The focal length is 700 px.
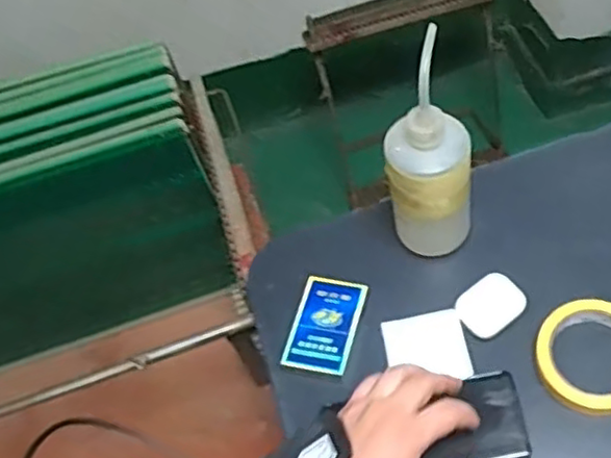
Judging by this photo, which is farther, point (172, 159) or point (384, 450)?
point (172, 159)

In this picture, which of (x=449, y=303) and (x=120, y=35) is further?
(x=120, y=35)

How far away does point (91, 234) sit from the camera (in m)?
0.981

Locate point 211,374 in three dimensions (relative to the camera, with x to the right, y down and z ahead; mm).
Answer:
(-124, 198, 985)

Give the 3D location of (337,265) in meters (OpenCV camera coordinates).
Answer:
(0.033, 0.036, 0.684)

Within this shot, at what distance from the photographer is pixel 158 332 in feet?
3.553

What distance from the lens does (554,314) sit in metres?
0.594

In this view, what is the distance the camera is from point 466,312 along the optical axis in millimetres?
616

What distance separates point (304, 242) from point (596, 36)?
1.218 m

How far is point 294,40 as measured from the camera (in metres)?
1.711

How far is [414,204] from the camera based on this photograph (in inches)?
23.45

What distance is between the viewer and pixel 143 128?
0.854 metres

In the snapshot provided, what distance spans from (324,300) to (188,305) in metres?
0.475

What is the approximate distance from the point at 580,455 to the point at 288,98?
4.712ft

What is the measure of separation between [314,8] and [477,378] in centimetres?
123.3

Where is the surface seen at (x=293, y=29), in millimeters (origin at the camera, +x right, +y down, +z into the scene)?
(-26, -479, 1689)

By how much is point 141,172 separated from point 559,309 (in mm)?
540

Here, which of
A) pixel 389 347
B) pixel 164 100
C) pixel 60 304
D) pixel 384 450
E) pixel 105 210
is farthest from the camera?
pixel 60 304

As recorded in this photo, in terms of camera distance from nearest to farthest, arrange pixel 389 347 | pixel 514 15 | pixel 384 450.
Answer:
pixel 384 450, pixel 389 347, pixel 514 15

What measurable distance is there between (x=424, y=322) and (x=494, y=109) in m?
1.198

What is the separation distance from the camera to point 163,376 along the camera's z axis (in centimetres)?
98.0

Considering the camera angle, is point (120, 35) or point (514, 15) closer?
point (120, 35)

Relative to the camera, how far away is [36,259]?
39.60 inches
